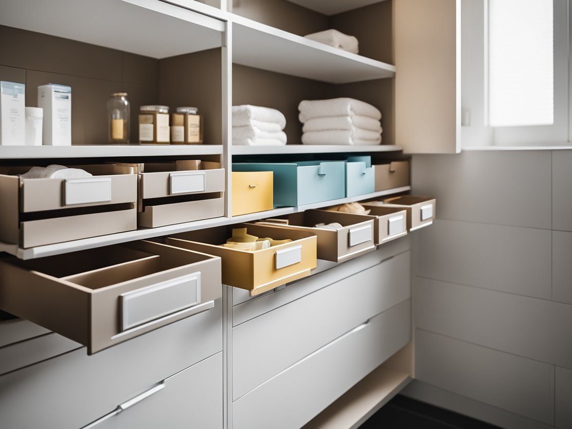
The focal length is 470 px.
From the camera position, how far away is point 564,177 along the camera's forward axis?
6.00ft

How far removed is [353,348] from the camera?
1867mm

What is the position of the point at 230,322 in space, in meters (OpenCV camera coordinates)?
(-0.16, 0.30, 1.33)

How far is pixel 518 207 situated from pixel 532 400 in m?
0.82

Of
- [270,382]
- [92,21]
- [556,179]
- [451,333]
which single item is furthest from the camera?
[451,333]

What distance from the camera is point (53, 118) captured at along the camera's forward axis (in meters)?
1.03

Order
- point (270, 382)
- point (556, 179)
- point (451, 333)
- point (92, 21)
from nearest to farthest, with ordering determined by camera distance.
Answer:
1. point (92, 21)
2. point (270, 382)
3. point (556, 179)
4. point (451, 333)

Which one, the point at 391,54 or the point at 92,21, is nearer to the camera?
the point at 92,21

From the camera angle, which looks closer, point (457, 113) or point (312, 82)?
point (457, 113)

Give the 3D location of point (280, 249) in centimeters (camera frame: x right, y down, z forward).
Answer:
(-1, 9, 119)

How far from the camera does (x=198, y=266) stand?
0.99 m

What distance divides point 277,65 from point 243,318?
1035mm

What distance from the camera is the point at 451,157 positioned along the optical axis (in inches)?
82.6

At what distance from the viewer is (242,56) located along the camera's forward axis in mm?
1721

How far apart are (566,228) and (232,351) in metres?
1.39

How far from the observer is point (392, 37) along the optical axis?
83.0 inches

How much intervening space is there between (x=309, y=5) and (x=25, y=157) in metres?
1.67

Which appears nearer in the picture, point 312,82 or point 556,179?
point 556,179

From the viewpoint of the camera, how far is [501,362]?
6.76 ft

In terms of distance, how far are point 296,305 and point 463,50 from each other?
148cm

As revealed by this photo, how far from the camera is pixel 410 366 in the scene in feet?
7.61

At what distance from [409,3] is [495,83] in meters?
0.54

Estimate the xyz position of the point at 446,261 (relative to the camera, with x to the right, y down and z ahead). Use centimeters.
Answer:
(74, 21, 217)
